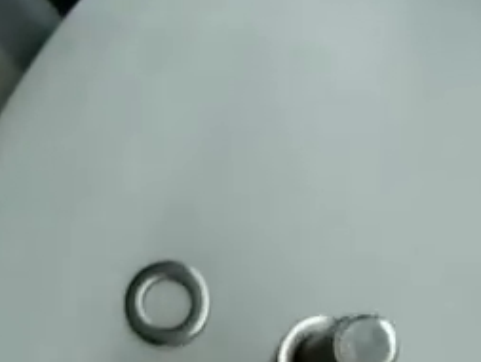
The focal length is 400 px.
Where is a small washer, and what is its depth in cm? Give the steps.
Location: (168, 271)
Opposite edges: (167, 261), (167, 345)
Apparent size = 345 - 261 = 84 px
Actual size ≈ 3.5 cm
Depth = focal length × actual size / apparent size = 400 × 3.5 / 84 = 16.7 cm
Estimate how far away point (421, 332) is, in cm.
16.5
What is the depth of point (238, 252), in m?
0.172
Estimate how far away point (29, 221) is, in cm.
16.8
